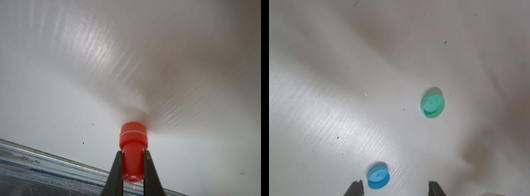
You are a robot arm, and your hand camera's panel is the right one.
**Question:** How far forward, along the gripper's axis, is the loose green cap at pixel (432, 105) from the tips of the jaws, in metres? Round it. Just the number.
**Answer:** 0.09

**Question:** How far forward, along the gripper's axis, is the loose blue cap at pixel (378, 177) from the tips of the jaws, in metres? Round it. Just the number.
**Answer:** 0.06

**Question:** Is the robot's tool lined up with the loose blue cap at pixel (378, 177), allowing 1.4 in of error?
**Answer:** No.

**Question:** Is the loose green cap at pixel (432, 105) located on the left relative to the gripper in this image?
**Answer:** No.

